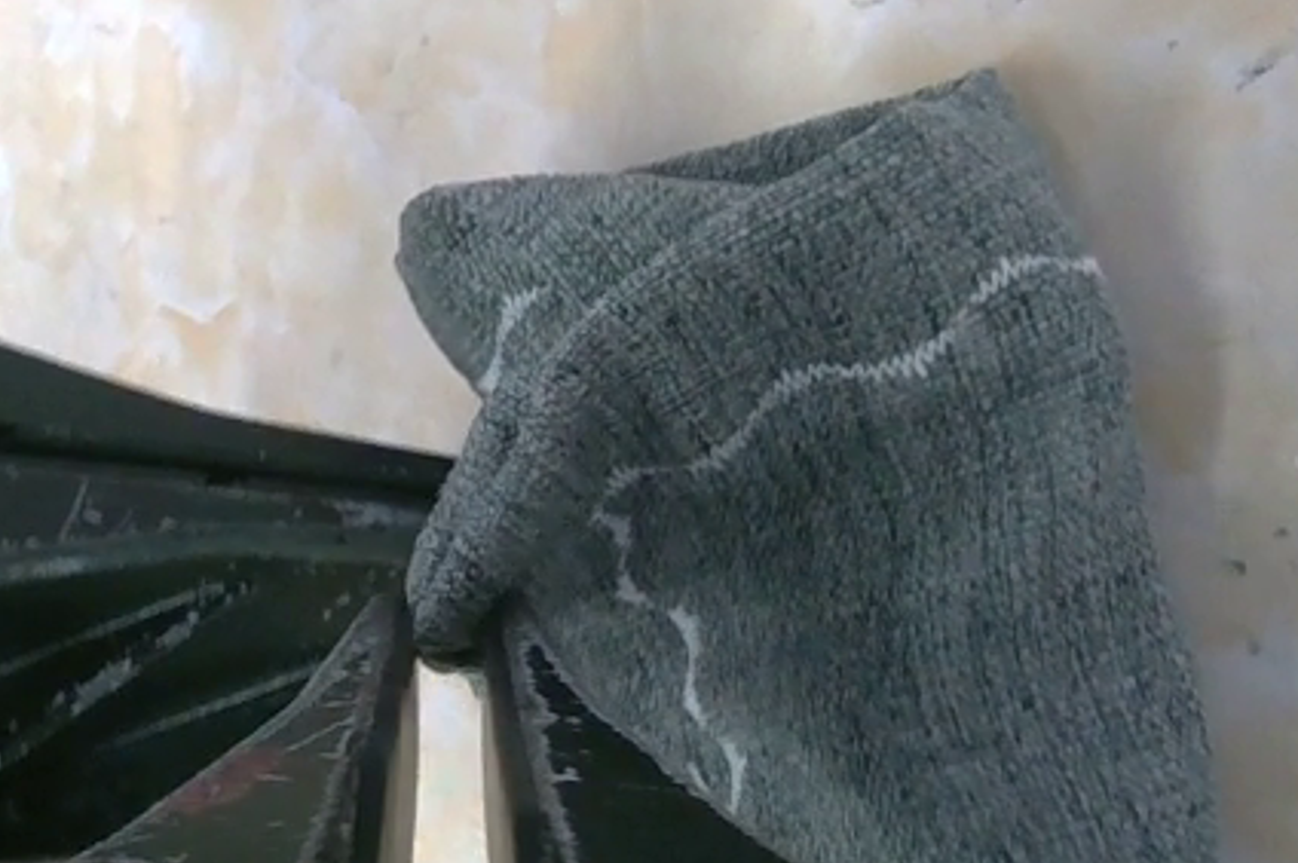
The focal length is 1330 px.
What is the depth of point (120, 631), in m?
0.149
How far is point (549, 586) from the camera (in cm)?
14.4
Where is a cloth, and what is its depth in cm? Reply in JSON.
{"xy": [797, 491], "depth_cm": 13.7}
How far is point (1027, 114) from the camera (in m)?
0.147
